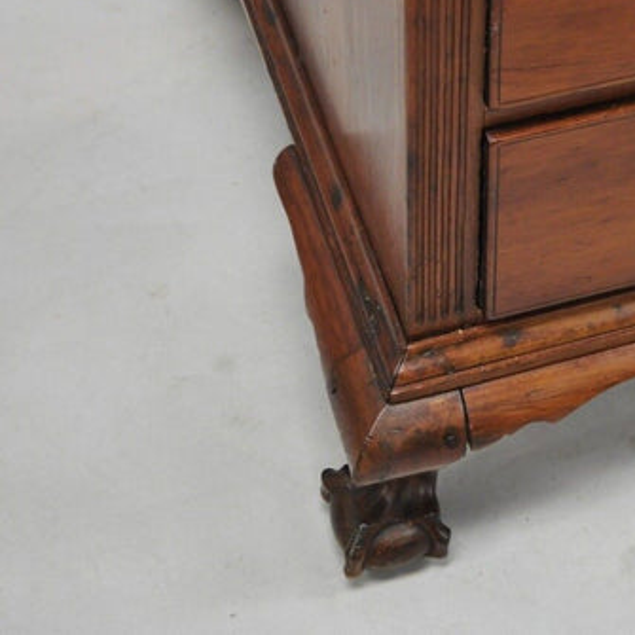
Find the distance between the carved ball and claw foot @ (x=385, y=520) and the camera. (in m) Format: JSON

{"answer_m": 1.90}

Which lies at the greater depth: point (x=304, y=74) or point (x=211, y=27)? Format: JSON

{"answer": "point (x=211, y=27)"}

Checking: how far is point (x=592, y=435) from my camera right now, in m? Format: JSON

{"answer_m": 2.02}

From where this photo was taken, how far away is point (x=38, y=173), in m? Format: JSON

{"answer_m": 2.22}

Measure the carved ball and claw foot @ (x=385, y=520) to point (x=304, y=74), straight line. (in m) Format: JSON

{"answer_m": 0.34}

